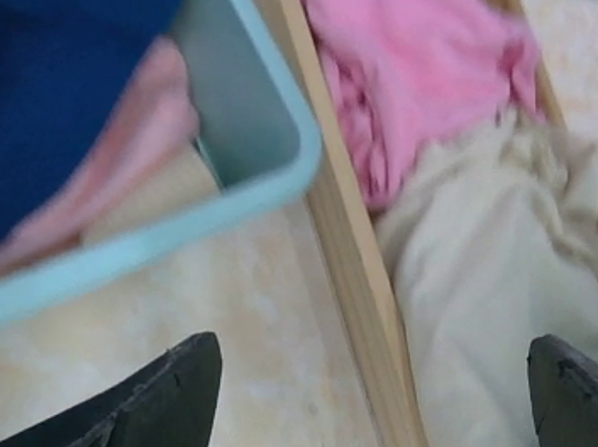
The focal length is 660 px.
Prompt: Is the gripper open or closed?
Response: The gripper is open.

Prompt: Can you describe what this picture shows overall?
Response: A light blue plastic bin holding dark blue, pink and beige fabric sits next to a wooden-sided container with bright pink and cream cloth in it. Both are on a pale, mottled surface. Two dark gripper fingers show at the bottom of the view.

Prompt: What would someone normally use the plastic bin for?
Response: It is normally used for storing or carrying things.

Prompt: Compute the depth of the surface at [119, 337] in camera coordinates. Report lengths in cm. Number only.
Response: 41.3

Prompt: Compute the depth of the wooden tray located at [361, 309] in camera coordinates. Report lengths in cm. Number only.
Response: 44.6

